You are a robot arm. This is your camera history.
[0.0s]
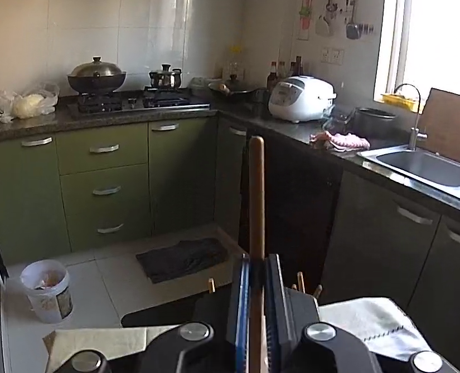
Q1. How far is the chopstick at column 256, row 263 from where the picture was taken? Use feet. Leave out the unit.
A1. 0.4

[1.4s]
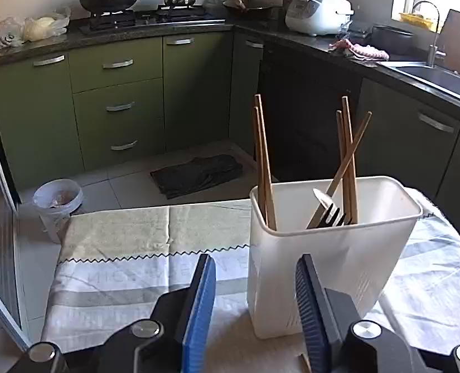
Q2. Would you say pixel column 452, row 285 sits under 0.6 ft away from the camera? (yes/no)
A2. No.

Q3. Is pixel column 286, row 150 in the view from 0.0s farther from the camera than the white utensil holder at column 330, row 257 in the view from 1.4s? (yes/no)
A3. Yes.

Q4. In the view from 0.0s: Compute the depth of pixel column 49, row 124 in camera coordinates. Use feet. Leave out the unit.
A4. 4.7

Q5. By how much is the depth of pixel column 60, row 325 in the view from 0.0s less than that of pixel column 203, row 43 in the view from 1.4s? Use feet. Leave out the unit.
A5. 1.1

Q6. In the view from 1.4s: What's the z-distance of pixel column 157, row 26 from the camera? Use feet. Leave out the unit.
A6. 5.1

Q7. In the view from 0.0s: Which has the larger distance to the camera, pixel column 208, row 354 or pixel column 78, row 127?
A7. pixel column 78, row 127

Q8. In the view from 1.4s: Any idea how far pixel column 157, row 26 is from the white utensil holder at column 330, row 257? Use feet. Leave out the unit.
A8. 5.3

